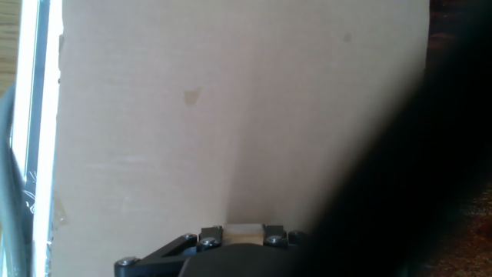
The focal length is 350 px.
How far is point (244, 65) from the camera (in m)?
0.278
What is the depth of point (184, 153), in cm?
27.9
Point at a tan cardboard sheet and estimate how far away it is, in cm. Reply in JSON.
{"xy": [227, 95], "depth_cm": 27.9}
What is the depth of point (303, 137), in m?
0.281
